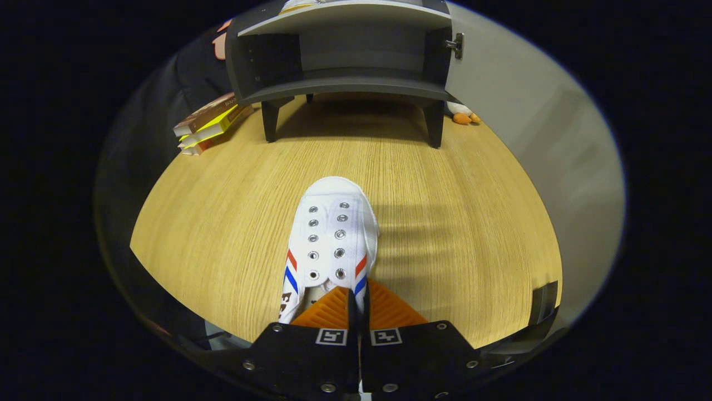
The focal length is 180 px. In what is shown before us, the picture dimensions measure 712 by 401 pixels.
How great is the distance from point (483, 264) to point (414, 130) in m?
0.285

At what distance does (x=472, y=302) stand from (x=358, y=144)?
297mm

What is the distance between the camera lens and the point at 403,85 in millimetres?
189

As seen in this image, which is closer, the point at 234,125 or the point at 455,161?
the point at 455,161

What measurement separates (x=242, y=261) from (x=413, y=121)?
0.402 metres

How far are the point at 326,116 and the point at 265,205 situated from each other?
266mm

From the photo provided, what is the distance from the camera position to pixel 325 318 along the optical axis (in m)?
0.085

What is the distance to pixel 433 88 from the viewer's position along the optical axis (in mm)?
190

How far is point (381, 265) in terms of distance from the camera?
0.171 meters

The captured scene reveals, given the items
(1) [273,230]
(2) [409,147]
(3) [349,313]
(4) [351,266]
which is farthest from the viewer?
(2) [409,147]

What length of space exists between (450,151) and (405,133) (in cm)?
9.0

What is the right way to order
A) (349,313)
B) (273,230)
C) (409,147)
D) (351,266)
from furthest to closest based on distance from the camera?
(409,147) → (273,230) → (351,266) → (349,313)

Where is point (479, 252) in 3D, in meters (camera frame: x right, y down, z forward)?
(0.137, 0.059, 0.172)

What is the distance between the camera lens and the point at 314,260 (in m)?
0.136

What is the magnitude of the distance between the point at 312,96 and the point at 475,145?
0.443 metres

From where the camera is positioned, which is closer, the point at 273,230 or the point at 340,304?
the point at 340,304

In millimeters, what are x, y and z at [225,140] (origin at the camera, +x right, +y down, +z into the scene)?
(-340, -195, 332)

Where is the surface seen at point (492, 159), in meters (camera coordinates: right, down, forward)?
(0.246, -0.105, 0.265)

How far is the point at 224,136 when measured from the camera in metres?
0.346

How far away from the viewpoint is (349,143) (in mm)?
281

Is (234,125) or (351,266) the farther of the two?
(234,125)

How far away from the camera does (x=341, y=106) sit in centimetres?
37.9

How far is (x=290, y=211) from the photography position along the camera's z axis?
21.1cm
